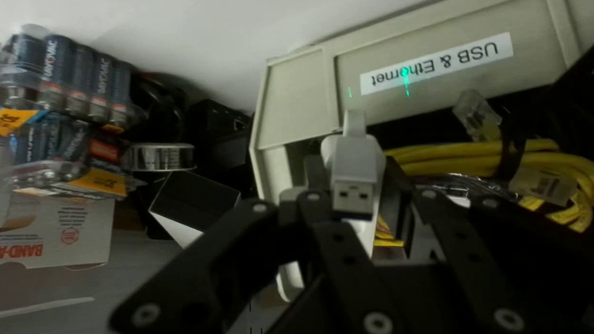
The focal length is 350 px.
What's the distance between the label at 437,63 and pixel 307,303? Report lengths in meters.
Estimated: 0.147 m.
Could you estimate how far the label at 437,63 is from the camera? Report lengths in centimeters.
The camera is 18.0 cm from the label at 437,63.
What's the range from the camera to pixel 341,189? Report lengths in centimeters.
Looks like 13.9 cm.
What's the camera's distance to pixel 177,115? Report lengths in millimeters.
292 mm from the camera.
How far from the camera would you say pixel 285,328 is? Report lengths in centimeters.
About 7.5 cm from the camera.
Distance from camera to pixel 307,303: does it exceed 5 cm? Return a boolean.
true
